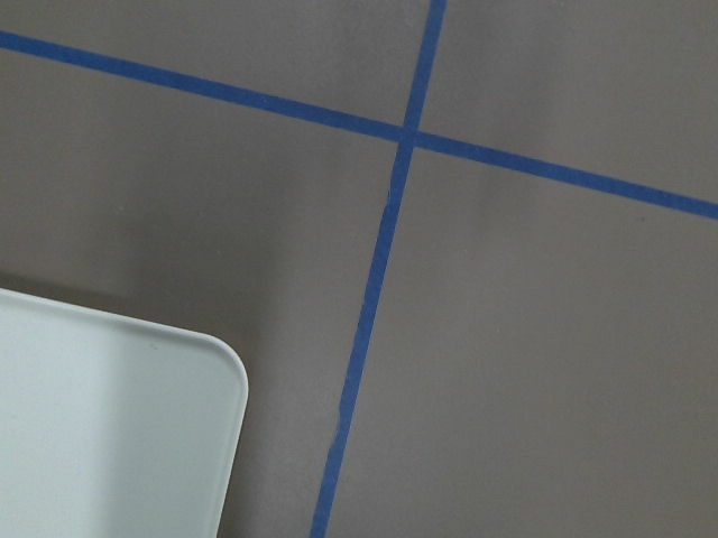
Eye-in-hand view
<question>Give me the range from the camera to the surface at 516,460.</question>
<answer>34.9 centimeters.</answer>
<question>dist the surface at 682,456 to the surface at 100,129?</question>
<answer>44.3 centimeters.</answer>
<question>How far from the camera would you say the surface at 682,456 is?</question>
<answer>35.5 centimeters.</answer>
